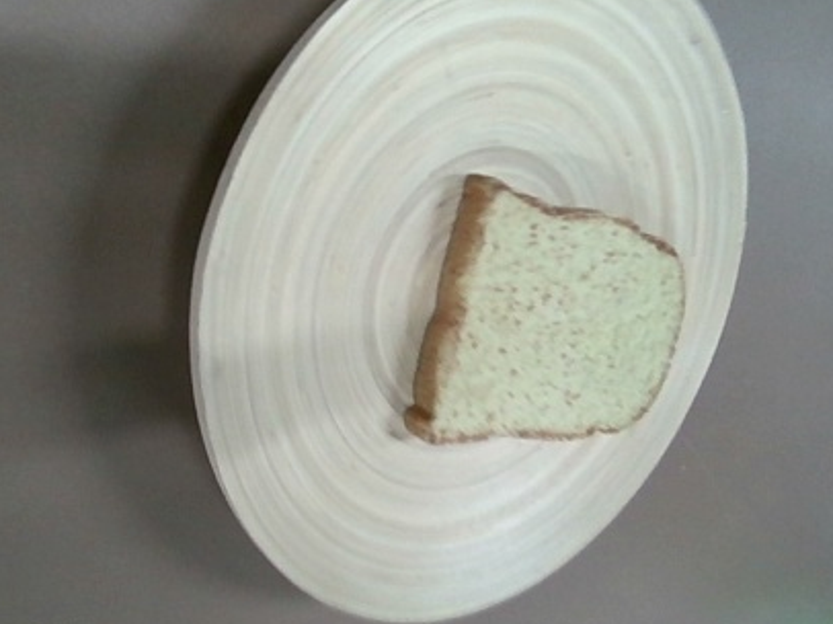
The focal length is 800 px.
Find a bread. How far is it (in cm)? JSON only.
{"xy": [554, 313], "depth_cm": 37.1}
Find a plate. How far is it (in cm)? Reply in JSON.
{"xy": [316, 288], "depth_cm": 31.2}
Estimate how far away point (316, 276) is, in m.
0.31
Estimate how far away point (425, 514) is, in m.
0.38
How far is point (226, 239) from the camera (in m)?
0.26
